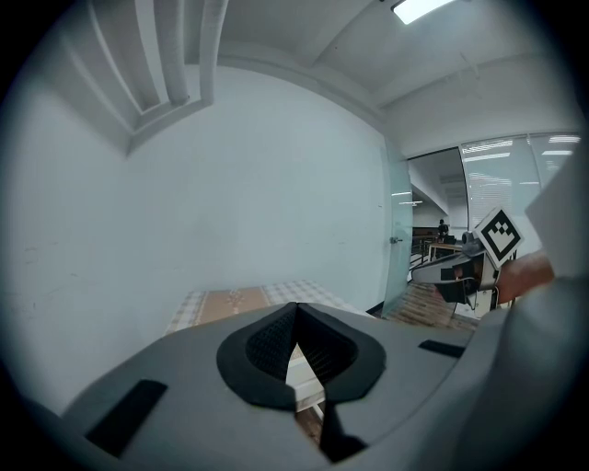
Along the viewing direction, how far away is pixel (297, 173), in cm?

101.0

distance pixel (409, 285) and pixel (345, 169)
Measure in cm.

279.5

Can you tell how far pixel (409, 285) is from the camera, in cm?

240.7

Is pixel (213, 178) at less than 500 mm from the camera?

No.

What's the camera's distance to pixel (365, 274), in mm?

1465

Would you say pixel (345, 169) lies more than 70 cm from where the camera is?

Yes.

